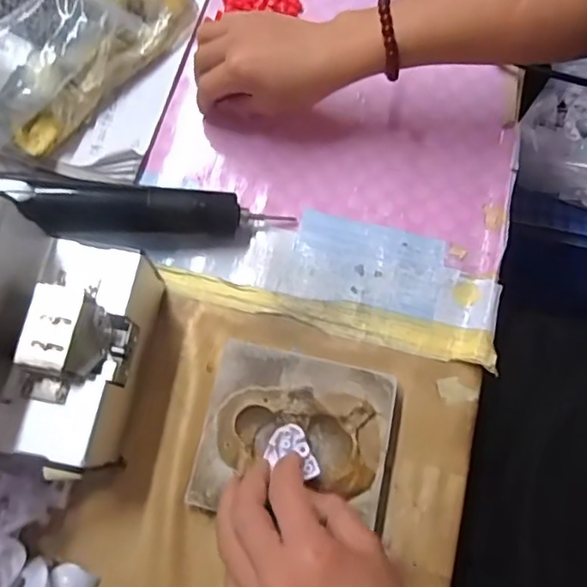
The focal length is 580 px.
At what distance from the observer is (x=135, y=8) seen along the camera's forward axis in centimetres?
44.2

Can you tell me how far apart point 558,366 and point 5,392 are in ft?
1.183

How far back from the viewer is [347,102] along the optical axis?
1.514ft

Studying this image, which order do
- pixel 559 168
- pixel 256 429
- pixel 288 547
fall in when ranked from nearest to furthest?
pixel 288 547 < pixel 256 429 < pixel 559 168

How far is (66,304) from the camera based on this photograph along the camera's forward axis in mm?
319

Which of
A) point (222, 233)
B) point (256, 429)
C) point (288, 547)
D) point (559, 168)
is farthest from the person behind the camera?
point (559, 168)

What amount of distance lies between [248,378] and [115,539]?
131 millimetres

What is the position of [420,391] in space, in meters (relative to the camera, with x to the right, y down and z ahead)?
(0.088, 0.066, 0.410)

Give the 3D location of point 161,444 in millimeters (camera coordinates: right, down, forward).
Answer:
(-88, 100, 402)

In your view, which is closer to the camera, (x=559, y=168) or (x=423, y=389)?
(x=423, y=389)

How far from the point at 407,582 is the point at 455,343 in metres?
0.155

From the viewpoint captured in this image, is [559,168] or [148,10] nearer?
[148,10]

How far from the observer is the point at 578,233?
2.771ft

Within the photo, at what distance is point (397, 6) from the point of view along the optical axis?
0.370 metres

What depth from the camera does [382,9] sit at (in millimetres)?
362

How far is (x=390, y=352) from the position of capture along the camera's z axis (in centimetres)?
41.0

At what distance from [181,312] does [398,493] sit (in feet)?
0.624

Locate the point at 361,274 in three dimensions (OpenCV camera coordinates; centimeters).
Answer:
(5.0, -1.6, 42.4)

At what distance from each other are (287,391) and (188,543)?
0.390ft

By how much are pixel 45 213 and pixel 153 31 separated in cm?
17.9

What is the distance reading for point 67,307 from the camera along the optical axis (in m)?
0.318

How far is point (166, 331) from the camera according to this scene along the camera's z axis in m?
0.415

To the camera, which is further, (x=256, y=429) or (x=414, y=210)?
(x=414, y=210)
